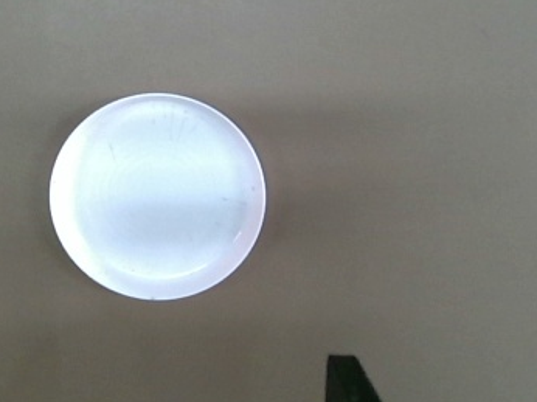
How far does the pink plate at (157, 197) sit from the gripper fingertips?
Roughly 368 mm.
